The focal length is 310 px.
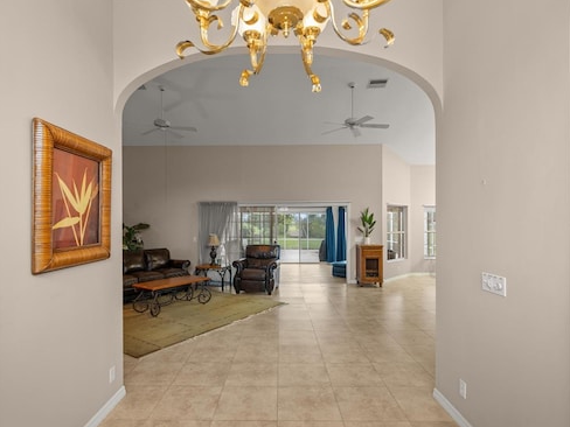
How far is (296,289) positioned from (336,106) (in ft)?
13.1

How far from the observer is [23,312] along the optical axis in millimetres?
1552

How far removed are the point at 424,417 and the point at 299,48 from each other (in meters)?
3.08

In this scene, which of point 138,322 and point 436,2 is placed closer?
point 436,2

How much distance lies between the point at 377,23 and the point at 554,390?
2.63 metres

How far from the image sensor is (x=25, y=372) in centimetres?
155

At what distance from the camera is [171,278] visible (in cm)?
596

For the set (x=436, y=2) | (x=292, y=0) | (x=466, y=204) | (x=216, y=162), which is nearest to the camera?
(x=292, y=0)

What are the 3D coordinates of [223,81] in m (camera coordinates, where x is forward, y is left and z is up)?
(4.92, 0.96, 2.03)

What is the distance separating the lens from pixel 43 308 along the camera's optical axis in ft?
5.54

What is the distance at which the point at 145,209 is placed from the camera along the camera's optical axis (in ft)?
25.5

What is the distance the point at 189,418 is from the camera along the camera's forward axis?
2.27 meters

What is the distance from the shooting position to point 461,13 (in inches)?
91.4

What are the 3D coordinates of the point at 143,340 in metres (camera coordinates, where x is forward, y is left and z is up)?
(3.80, 1.78, -1.59)

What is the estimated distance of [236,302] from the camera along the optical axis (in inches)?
227

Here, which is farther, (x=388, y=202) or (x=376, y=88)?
(x=388, y=202)

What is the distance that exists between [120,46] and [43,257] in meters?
1.83

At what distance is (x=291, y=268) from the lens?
421 inches

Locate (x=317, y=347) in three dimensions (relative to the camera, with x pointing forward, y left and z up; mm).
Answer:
(3697, -376, -1599)

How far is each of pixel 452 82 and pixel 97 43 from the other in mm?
2631

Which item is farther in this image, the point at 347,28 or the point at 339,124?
the point at 339,124

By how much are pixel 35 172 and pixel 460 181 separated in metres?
2.65

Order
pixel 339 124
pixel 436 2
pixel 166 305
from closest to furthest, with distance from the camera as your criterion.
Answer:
pixel 436 2
pixel 166 305
pixel 339 124
